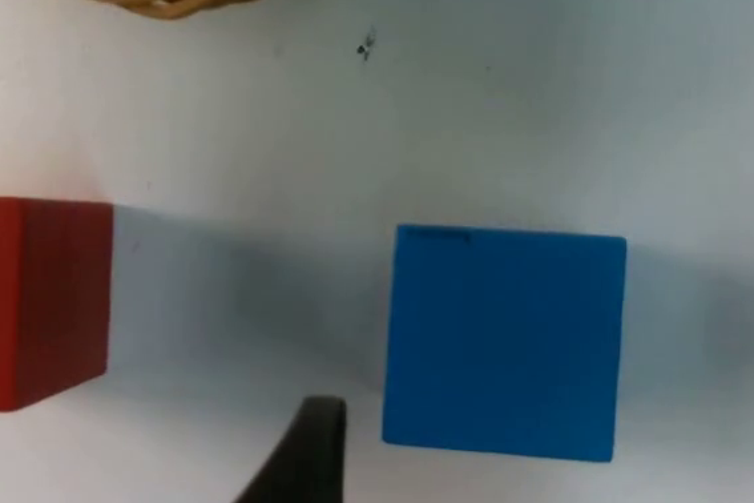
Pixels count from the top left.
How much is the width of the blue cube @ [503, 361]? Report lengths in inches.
Around 1.9 inches
